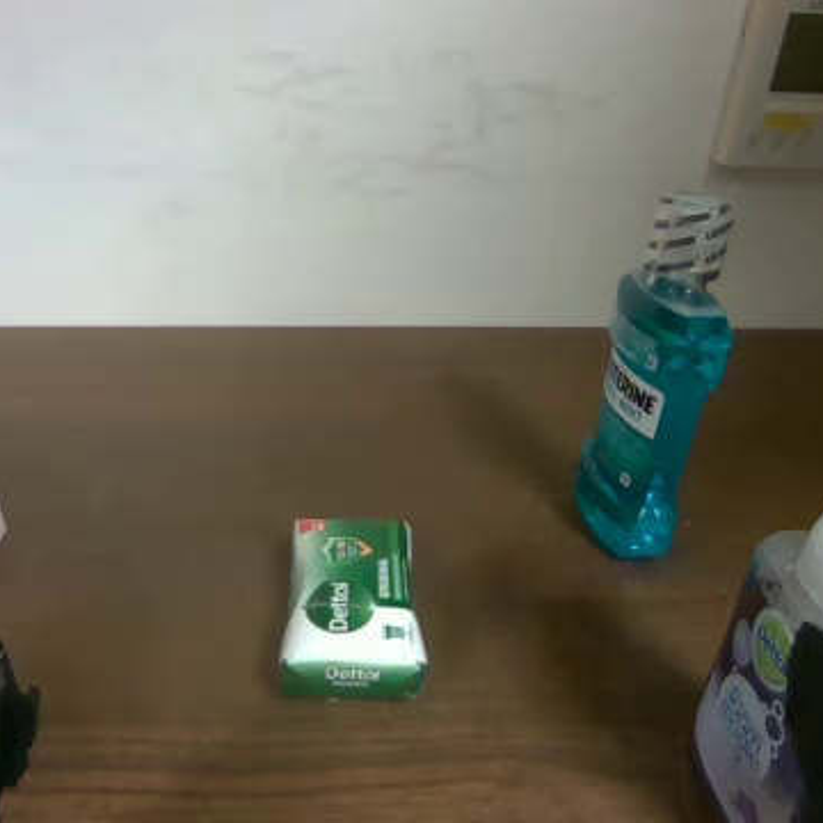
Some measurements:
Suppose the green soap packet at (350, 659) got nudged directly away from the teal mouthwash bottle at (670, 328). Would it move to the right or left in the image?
left
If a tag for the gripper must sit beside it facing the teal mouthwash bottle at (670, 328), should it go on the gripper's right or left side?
right
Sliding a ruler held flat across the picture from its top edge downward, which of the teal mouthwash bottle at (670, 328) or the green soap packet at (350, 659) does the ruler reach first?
the teal mouthwash bottle
